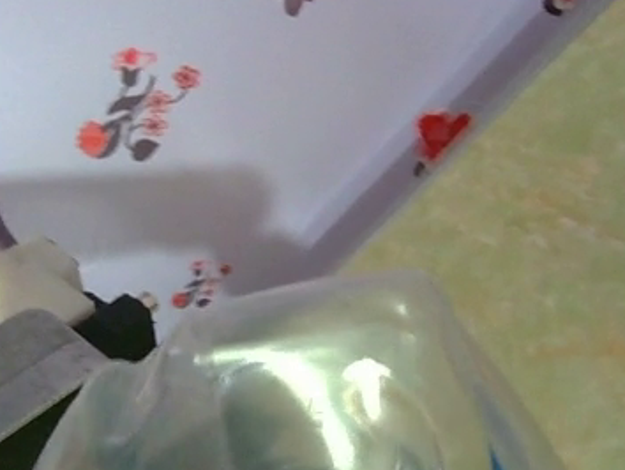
From the camera's viewpoint, the farther of the surface at (615, 444) and the surface at (436, 184) is the surface at (436, 184).
Judging by eye, the surface at (117, 340) is 144 millimetres from the camera.
The camera is separated from the surface at (594, 117) by 535 millimetres.
The camera is separated from the surface at (71, 168) by 610 millimetres.
The camera's distance to the surface at (539, 409) comes out to 450 millimetres.
Looking through the camera, the surface at (470, 133) is about 636 millimetres away.
Measured in 3D, the distance from the surface at (594, 117) to the surface at (117, 340) is 487 millimetres.
